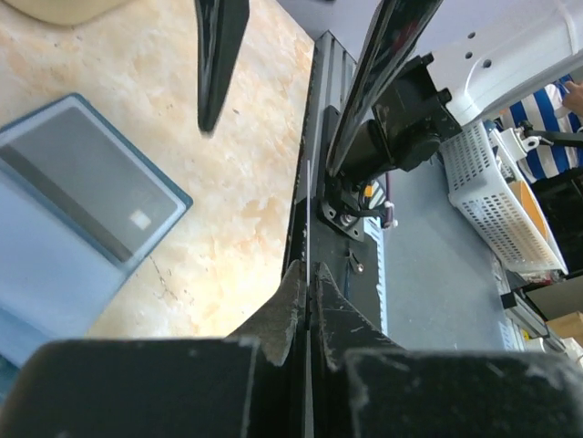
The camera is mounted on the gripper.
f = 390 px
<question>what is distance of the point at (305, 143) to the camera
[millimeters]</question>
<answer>462mm.</answer>
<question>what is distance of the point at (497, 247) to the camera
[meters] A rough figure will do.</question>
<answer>The camera is 0.81m from the point at (497, 247).</answer>
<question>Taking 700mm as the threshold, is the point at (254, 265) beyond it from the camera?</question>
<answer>No.</answer>
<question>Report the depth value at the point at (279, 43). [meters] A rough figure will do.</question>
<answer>0.52m or so.</answer>
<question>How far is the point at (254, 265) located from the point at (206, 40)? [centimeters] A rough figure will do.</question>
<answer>About 20cm, straight-line.</answer>
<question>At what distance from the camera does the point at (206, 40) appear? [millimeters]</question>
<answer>Roughly 144mm.</answer>
